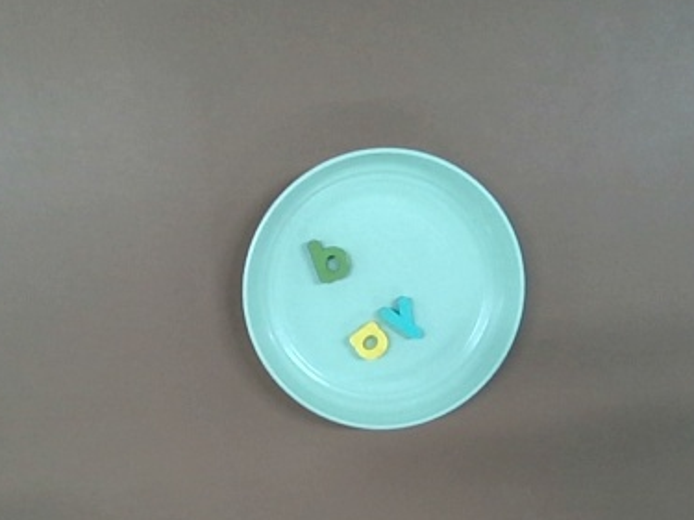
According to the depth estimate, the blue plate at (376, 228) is 0.51 m from the camera.
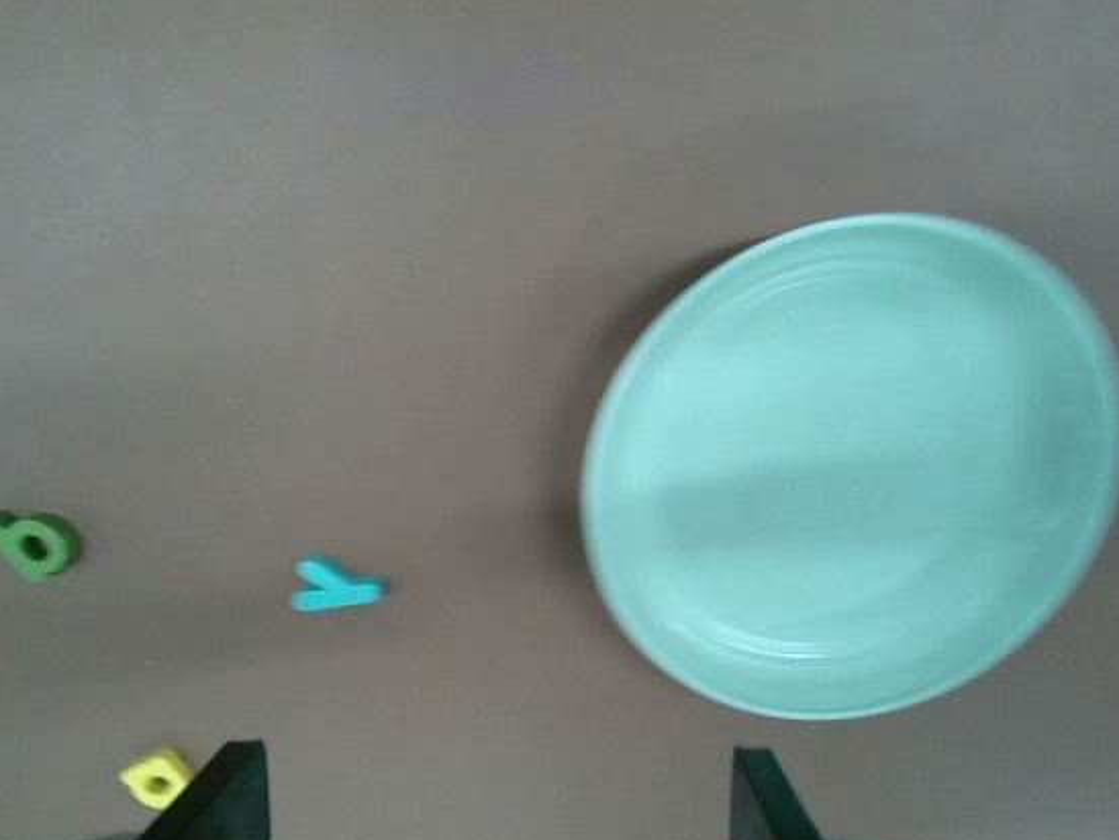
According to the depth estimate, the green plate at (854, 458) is 0.31 m from the camera.
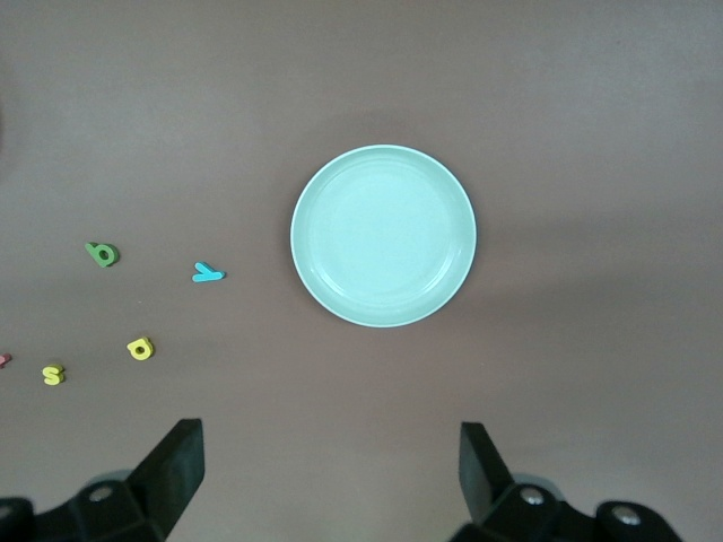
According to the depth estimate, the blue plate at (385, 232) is 0.49 m from the camera.
